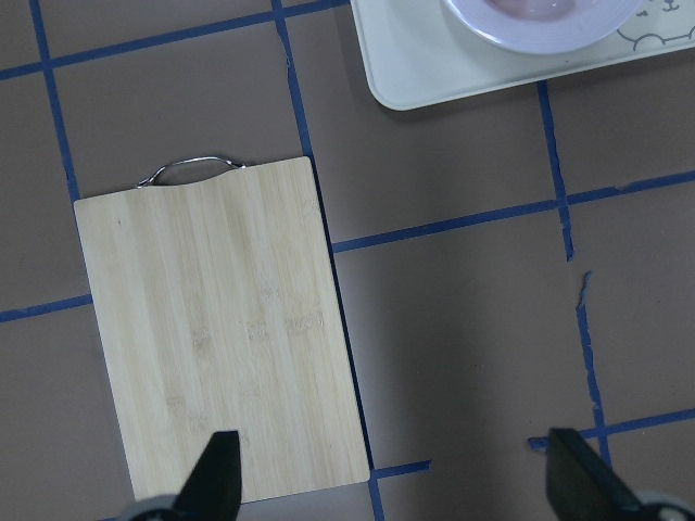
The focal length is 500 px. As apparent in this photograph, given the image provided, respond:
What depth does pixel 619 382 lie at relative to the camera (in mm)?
507

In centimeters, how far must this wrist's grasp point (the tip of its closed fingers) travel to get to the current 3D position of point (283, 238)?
36.2

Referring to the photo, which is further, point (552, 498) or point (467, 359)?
point (467, 359)

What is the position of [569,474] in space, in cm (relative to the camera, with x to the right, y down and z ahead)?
(5.7, 5.5, 13.0)

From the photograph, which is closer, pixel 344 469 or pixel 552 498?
pixel 552 498

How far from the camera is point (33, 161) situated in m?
0.51

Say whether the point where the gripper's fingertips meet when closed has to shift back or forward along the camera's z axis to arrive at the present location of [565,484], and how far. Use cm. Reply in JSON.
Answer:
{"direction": "back", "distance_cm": 2.7}

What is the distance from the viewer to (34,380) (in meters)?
0.52

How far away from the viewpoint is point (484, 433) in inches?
20.24

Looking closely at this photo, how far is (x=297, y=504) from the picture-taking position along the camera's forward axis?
523mm

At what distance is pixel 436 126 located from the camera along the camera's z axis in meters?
0.50

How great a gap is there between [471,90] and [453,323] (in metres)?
0.23

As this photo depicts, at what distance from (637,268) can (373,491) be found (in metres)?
0.35

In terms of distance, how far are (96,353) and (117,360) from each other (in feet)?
0.09

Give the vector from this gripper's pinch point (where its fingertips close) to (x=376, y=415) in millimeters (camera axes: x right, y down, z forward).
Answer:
(14, 99, 357)

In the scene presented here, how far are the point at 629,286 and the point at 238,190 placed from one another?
0.40 m

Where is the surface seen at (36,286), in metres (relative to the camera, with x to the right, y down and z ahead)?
(-0.323, 0.024, 0.517)

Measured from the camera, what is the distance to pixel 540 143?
0.50m

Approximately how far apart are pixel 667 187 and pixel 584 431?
25.8 centimetres

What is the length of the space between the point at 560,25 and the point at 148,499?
62.2 centimetres

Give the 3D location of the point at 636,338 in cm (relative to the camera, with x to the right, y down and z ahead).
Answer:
(28.7, 7.6, 50.4)

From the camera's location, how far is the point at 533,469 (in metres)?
0.51

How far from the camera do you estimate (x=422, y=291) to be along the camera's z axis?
1.670ft

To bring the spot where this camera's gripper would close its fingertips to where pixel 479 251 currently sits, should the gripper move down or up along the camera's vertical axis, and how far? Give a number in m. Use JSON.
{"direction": "up", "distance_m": 0.069}
